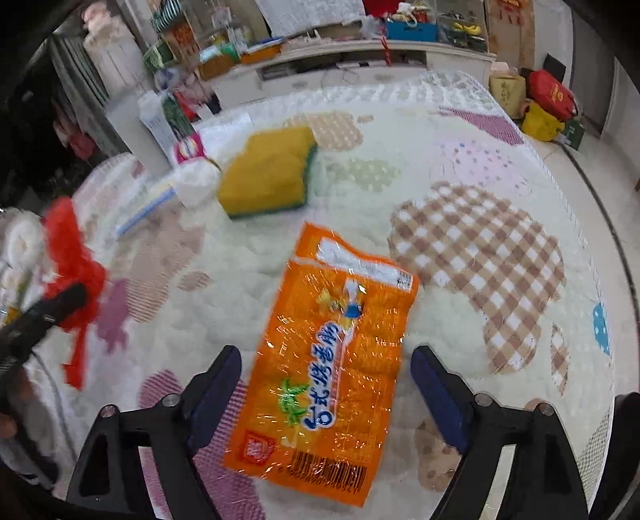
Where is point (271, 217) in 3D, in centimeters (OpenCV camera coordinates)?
(-3.8, -5.1, 17.8)

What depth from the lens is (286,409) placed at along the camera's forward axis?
0.319 feet

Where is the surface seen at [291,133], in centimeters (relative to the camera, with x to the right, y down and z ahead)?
(-2.6, -13.3, 18.8)

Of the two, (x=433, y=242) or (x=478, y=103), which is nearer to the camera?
(x=433, y=242)

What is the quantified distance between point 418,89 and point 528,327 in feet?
1.23

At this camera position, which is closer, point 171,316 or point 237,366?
point 237,366

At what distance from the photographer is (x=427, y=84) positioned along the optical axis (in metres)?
0.29

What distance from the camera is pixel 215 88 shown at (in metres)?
1.24

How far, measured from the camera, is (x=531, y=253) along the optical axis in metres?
0.12

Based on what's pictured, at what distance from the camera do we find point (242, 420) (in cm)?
9.7

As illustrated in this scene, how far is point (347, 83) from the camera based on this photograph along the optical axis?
3.773ft

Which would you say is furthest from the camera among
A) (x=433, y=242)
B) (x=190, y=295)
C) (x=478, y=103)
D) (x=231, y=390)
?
(x=478, y=103)

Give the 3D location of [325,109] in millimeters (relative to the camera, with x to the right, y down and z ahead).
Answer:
(6, -238, 273)

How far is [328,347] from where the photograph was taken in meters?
0.11

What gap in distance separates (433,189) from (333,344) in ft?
0.45

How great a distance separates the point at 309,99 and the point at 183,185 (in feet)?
0.85

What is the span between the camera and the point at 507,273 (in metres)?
0.12

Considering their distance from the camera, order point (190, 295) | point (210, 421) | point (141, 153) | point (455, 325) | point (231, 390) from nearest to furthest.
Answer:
point (210, 421)
point (231, 390)
point (455, 325)
point (190, 295)
point (141, 153)

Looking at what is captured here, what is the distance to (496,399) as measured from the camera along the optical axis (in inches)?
3.60

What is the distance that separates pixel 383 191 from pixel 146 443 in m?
0.20

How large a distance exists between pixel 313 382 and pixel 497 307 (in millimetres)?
107

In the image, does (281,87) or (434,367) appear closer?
(434,367)

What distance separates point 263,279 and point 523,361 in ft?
0.53
